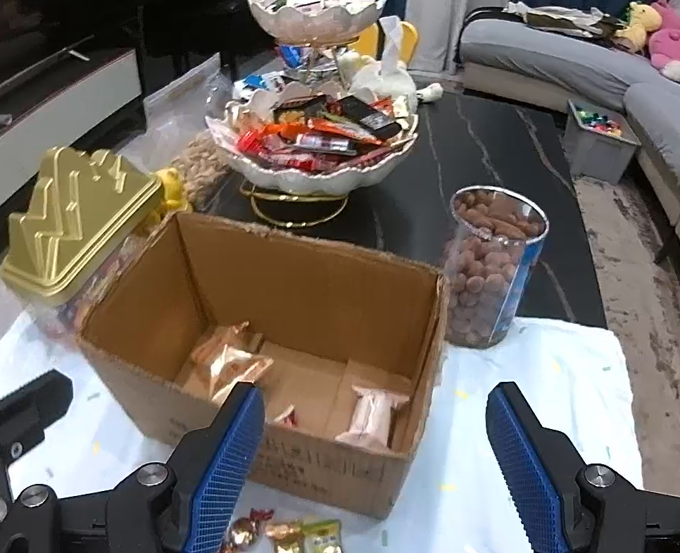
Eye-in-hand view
how far away is pixel (215, 344) from the camera in this shot
(in cm) Roughly is fine. Number only. Answer: 38
Pixel (284, 36) is how far from pixel (355, 308) (cm)? Roughly is fine. Number only. Answer: 40
Give me the depth of pixel (284, 36). (in cm) Roughly is fine. Number only. Answer: 52
Estimate how far from the lens pixel (521, 456) is. (in cm) Roughly is fine. Number only. Answer: 8
